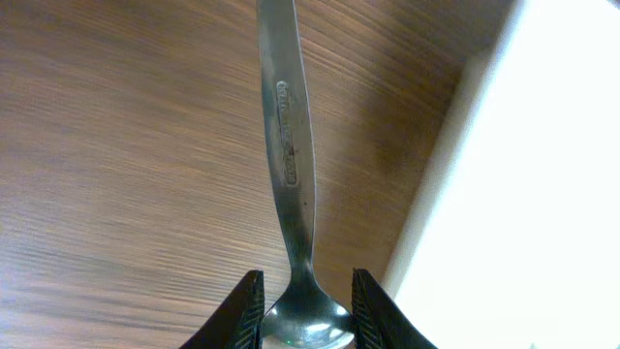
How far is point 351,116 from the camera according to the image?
171 mm

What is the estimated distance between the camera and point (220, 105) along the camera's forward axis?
0.151 metres

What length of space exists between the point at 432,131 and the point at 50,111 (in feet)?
0.627

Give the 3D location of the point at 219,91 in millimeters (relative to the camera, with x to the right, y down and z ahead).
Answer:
(-44, -40, 150)

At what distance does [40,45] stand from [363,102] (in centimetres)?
14.7

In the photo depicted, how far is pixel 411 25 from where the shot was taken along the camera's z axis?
0.169 metres

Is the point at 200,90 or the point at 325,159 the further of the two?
the point at 325,159

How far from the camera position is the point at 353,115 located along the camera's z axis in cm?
17.1

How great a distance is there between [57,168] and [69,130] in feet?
0.059

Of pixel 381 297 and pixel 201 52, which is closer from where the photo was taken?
pixel 381 297

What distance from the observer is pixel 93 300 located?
0.157 meters

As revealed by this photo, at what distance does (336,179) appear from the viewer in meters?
0.177

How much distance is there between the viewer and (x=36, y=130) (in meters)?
0.133

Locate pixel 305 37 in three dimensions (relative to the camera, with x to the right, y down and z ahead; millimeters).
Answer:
(-2, -68, 155)

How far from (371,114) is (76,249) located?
0.163 metres

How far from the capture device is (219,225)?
0.542 ft
